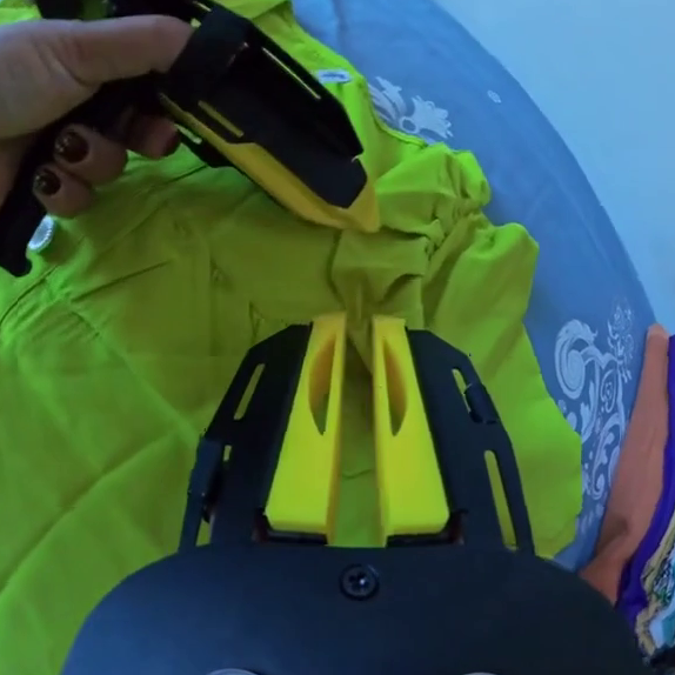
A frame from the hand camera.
the surface at (x=152, y=362) depth value ... 233 mm
camera-to-surface at (x=447, y=156) distance ... 337 mm
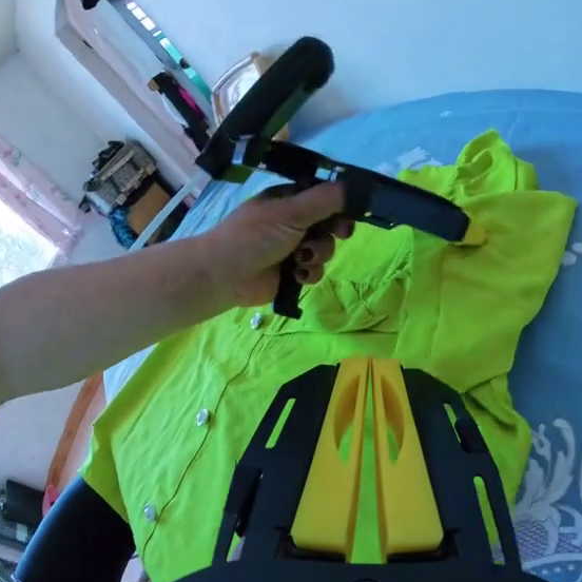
the surface at (x=337, y=127) depth value ... 1171 mm
camera-to-surface at (x=216, y=361) distance ... 590 mm
